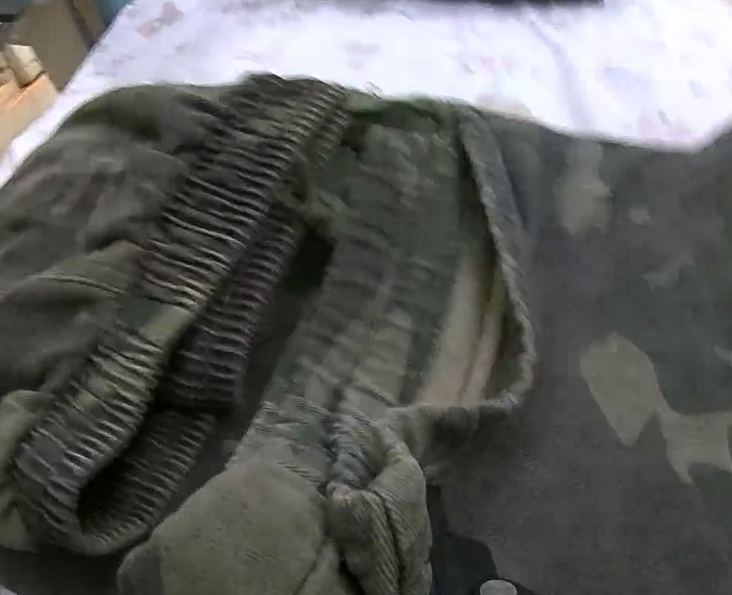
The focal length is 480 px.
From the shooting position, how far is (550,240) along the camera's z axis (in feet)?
0.631

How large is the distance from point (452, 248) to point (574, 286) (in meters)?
0.053

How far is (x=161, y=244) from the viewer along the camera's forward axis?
6.51 inches

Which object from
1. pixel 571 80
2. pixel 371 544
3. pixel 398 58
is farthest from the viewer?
pixel 398 58

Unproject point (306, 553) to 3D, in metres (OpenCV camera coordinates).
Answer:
(-0.010, 0.040, 0.066)

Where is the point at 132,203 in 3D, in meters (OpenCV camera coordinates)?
(-0.092, -0.040, 0.171)

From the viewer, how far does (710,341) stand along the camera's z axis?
15.6cm

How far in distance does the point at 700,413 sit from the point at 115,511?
212 mm

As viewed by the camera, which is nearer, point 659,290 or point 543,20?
point 659,290

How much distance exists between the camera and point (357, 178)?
0.630ft

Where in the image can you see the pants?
(677, 372)

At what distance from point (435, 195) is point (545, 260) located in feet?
0.171

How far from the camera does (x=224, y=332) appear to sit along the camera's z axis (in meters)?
0.158

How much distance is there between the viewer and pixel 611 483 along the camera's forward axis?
0.133 m

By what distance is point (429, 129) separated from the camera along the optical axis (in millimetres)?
211

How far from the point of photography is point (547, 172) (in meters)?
0.214

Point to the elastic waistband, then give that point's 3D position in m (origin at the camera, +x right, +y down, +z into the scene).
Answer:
(221, 270), at (-0.050, -0.011, 0.161)

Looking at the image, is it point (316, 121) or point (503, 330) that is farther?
point (316, 121)

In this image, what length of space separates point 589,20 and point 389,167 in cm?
33.8
